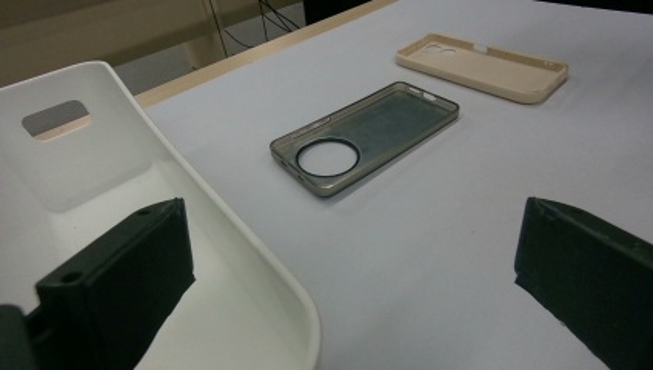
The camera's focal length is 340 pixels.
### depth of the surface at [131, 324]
Its depth is about 67 mm.

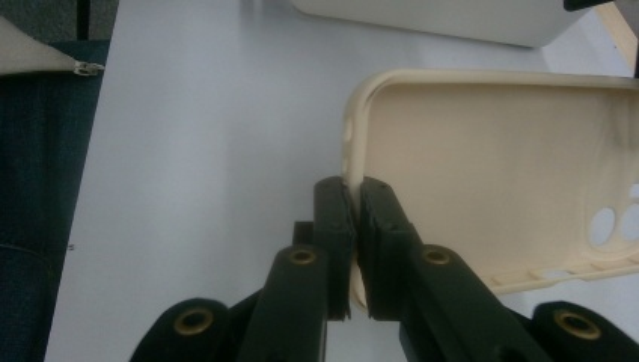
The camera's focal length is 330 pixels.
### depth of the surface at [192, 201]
Its depth is about 189 mm.

